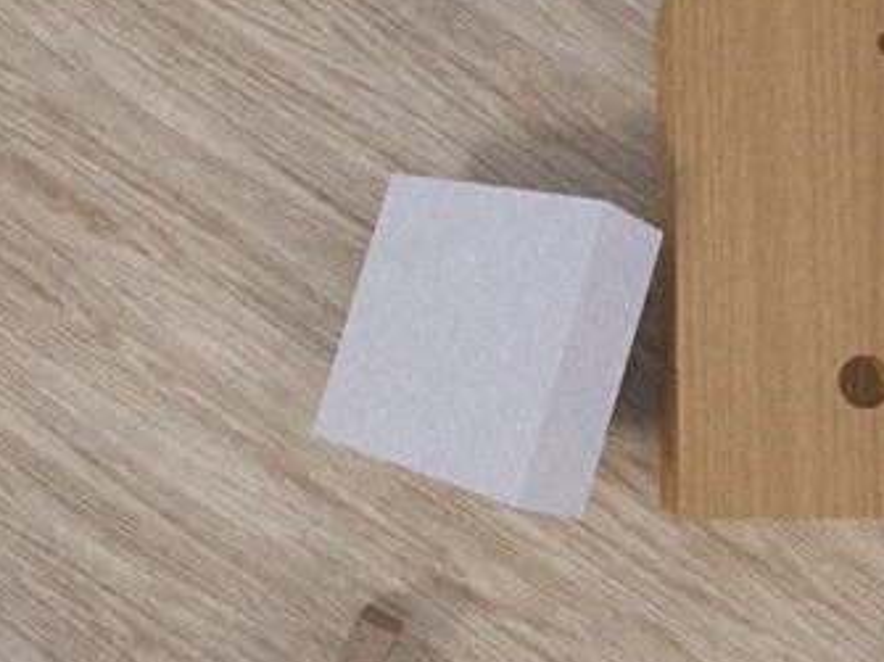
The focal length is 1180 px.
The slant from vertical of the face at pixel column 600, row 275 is 39°.
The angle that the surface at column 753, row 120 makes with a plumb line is 90°.
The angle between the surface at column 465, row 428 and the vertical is 52°.
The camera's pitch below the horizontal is 84°.
